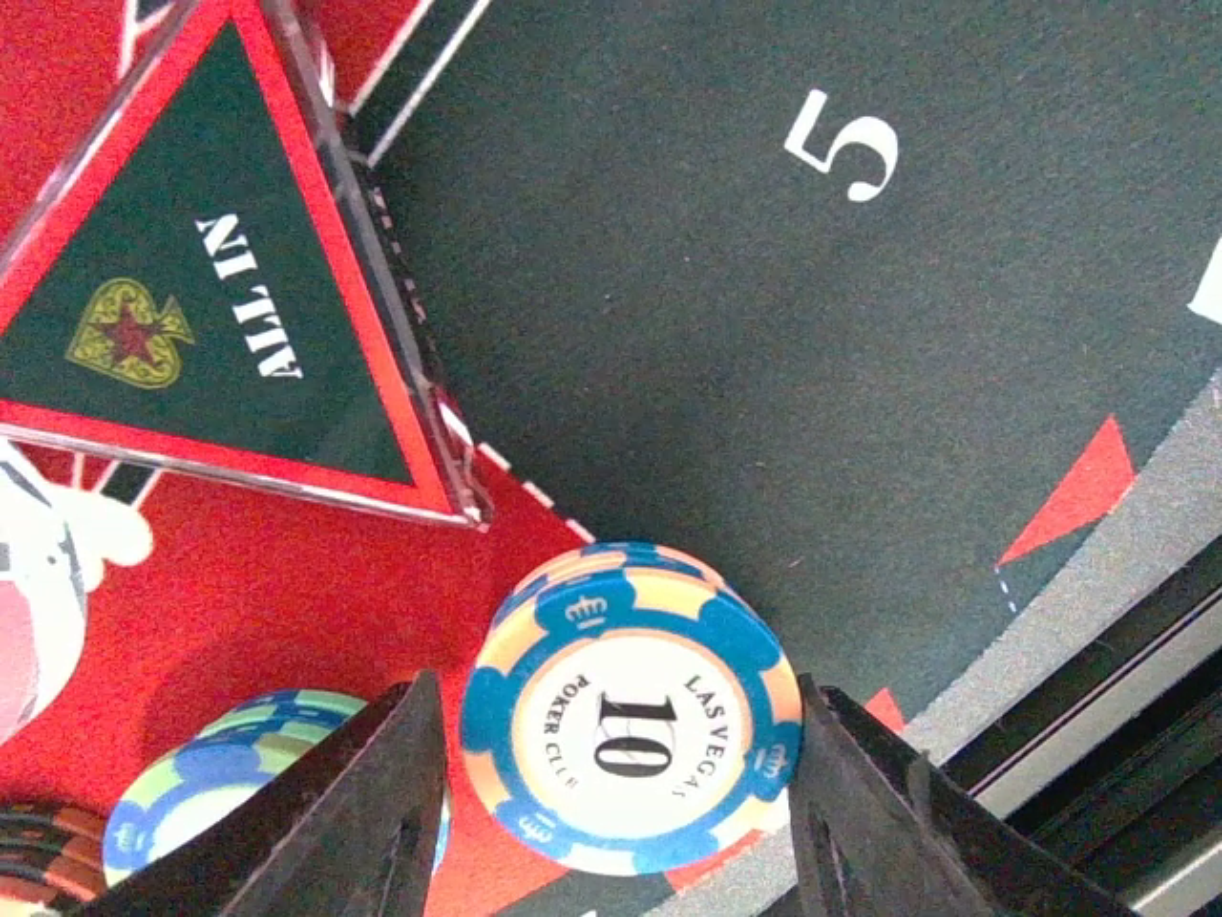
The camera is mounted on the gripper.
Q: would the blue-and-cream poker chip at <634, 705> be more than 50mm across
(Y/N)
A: N
